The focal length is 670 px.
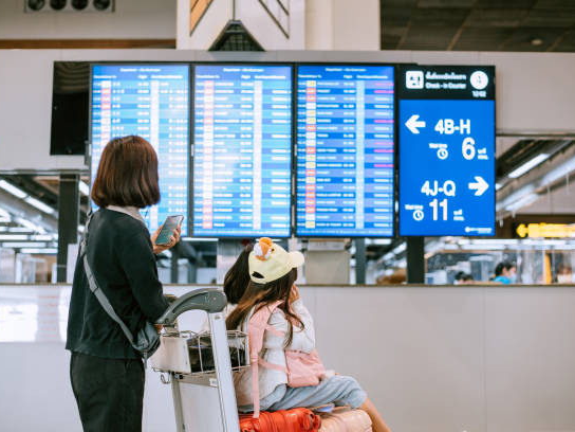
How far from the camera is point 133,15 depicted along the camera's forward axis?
301 inches

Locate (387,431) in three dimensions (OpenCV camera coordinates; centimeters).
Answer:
(46, 100, 314)

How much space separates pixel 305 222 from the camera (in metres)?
4.99

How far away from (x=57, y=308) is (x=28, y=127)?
1531 mm

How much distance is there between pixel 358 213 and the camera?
5.01 metres

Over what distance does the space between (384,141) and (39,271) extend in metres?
3.93

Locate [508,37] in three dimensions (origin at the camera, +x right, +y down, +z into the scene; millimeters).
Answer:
(3417, -2749, 10463)

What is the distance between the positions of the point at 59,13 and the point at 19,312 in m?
4.22

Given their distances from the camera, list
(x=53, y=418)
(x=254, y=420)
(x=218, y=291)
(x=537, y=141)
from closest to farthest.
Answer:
(x=218, y=291), (x=254, y=420), (x=53, y=418), (x=537, y=141)

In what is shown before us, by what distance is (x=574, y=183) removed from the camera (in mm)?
7605

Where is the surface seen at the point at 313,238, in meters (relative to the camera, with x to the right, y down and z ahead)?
(0.19, 0.17, 5.02)

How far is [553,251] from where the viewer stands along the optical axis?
8988mm

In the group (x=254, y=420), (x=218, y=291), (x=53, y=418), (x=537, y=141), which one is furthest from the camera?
(x=537, y=141)

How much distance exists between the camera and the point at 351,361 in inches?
187

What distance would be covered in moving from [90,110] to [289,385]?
3160mm

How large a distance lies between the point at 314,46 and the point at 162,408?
3193 millimetres

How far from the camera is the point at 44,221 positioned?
6.52 meters

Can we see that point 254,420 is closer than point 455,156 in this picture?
Yes

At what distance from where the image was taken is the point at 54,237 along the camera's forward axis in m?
6.47

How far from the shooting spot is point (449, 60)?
17.5ft

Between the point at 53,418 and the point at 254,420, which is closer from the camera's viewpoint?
the point at 254,420

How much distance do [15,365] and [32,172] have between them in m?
1.56

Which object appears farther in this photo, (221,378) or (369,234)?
(369,234)
